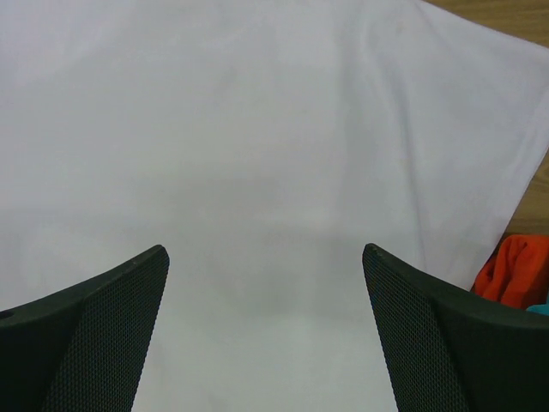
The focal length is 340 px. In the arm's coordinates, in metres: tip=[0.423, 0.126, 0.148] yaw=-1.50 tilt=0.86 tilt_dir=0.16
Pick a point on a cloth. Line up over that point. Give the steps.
Cloth: pixel (262, 137)
Going straight down, the gripper lands at: (285, 229)
Offset right in the picture ≈ -0.019 m
Offset up in the picture ≈ 0.076 m
Picture right, in the arm's axes = (cos(yaw), sin(yaw)) = (cos(-1.50), sin(-1.50)) = (0.071, -0.997)
Picture up, in the arm's axes = (-sin(yaw), cos(yaw)) = (0.997, 0.071)
Move = offset right * picture right + offset up * picture up = -0.019 * (0.071, -0.997) + 0.076 * (0.997, 0.071) = (0.074, 0.024) m
Target = tip + move = (0.423, 0.126) + (0.074, 0.024) = (0.497, 0.150) m
Length of the move = sqrt(0.074^2 + 0.024^2) = 0.078 m
Lined up before moving (within 0.02 m)? 0.078 >= 0.02, so no
